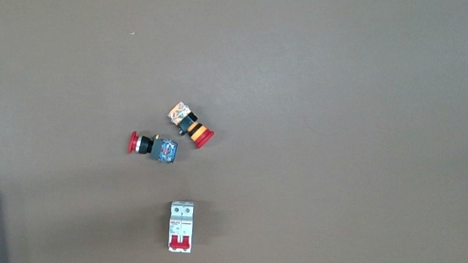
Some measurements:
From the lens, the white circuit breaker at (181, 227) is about 52.8 cm away.
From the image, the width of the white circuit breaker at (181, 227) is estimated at 3.5 cm.
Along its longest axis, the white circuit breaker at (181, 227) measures 7.9 cm.
